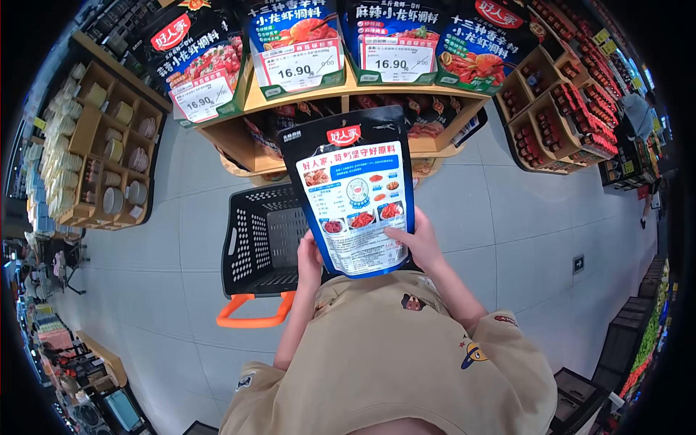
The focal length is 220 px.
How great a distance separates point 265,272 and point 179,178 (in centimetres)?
132.6

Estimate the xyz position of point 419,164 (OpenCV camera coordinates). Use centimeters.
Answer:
(36.2, -29.8, 100.5)

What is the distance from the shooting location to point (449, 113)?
56.6 centimetres

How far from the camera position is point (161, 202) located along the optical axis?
1.559 m

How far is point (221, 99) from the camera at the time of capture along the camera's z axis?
1.151 feet

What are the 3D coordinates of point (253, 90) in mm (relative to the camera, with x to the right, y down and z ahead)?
(-200, -299, 392)

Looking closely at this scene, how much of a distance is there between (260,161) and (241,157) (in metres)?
0.132

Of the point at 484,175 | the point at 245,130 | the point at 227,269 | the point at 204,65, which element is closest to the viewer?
the point at 204,65

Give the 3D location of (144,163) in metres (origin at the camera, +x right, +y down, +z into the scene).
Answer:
(-2.014, -0.628, 1.475)

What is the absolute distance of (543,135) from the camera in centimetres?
109.8

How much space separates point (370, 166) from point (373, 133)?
0.049 metres

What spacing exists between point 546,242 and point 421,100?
190.8cm

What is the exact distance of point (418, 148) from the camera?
791 mm

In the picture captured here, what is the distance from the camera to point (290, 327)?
1.217 ft

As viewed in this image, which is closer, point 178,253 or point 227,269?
point 227,269

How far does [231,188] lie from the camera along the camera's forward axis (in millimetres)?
1638

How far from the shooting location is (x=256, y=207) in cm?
122.1

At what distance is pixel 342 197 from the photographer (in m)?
0.324

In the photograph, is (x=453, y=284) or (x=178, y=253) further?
(x=178, y=253)

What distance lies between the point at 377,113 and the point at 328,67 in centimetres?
16.7

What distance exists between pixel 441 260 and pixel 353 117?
255mm

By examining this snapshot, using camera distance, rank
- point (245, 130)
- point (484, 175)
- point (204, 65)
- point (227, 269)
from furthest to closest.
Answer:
point (484, 175) > point (227, 269) > point (245, 130) > point (204, 65)

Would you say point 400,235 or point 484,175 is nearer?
point 400,235
